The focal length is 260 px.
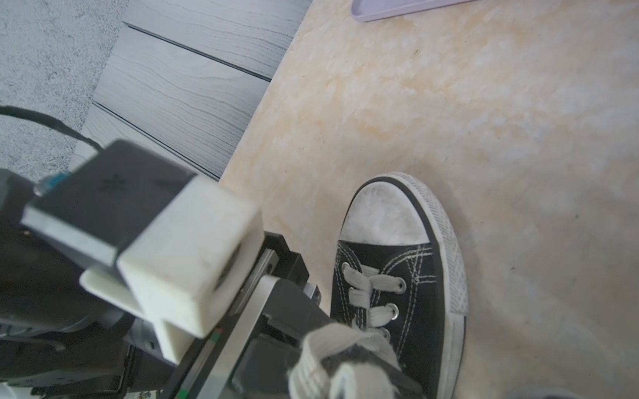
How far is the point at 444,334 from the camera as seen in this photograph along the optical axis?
12.5 centimetres

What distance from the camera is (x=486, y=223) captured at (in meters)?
0.154

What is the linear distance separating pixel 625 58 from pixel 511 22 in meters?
0.075

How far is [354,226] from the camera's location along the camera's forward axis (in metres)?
0.182

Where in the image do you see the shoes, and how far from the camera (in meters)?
(421, 288), 0.140 meters

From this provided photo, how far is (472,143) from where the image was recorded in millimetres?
177

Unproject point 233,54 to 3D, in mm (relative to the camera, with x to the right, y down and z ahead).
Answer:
(-159, -252, 499)

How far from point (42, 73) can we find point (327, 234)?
49.3 centimetres

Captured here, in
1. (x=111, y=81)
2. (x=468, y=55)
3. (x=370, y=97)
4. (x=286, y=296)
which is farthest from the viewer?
(x=111, y=81)

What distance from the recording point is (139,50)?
0.446 m

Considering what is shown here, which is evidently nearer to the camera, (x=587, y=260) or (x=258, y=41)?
(x=587, y=260)

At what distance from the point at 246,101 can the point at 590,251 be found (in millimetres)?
549

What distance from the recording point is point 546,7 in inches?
6.74

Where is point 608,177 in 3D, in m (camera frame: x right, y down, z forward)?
(0.142, -0.010, 0.122)

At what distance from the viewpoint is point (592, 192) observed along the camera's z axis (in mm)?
125

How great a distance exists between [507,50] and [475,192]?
99mm

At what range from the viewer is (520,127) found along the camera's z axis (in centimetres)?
15.9

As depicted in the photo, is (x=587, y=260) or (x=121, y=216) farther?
(x=587, y=260)
